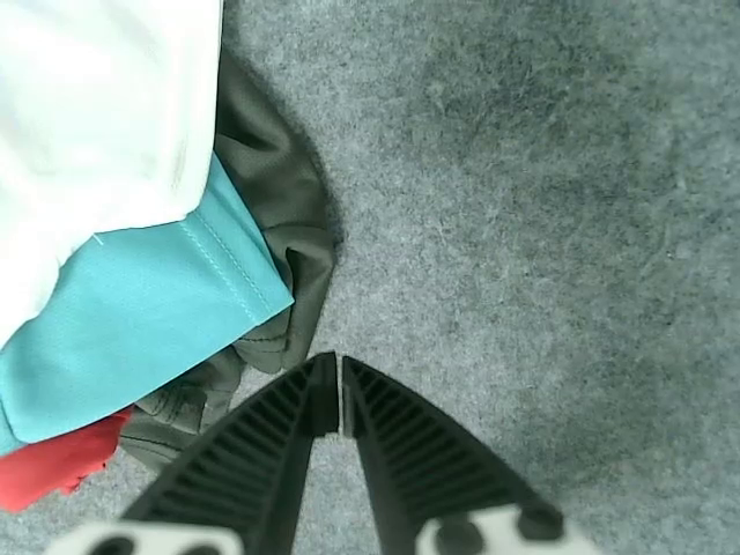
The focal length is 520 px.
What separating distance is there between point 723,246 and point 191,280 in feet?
0.714

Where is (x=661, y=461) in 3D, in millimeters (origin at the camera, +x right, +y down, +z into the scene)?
(138, 86, 245)

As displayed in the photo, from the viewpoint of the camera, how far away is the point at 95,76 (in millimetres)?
177

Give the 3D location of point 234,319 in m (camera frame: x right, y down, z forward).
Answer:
(-0.048, 0.015, 0.187)

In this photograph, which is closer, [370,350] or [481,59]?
[481,59]

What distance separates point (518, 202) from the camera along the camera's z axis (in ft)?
0.736

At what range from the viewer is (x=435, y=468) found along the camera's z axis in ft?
0.290

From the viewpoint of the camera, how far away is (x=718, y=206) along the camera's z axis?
0.220 meters

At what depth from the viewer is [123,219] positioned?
169 mm

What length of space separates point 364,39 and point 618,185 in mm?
122

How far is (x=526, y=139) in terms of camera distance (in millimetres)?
219

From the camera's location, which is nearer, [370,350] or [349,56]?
[349,56]

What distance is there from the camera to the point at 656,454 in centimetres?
24.5

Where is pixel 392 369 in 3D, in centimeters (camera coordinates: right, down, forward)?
(1.2, 4.2, 24.3)

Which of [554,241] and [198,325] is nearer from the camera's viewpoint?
[198,325]

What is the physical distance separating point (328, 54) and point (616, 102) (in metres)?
0.119

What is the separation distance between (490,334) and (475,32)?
0.128 metres

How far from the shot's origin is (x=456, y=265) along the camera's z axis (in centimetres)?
23.1

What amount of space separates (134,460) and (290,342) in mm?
112

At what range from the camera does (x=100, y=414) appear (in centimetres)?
17.8

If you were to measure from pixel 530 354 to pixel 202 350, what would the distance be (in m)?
0.143
